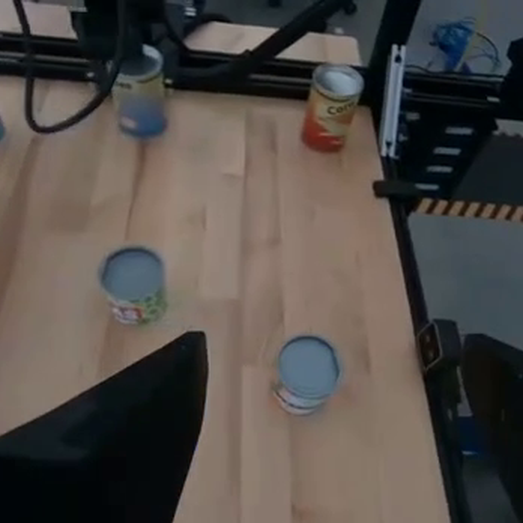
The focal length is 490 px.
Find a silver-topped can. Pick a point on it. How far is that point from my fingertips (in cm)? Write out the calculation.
Where the fingertips would meet: at (342, 360), depth ≈ 11.0 cm
Silver-topped can: at (310, 362), depth ≈ 46.4 cm
Ahead = object depth − fingertip depth = 46.4 − 11.0 = 35.4 cm
Right of the fingertips ≈ 0.2 cm
Down from the fingertips ≈ 6.4 cm
Straight-line distance = √(ahead² + right² + down²) = √(35.4² + 0.2² + 6.4²) = 36.0 cm
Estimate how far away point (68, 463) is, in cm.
5.2
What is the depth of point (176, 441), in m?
0.09
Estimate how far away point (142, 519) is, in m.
0.07
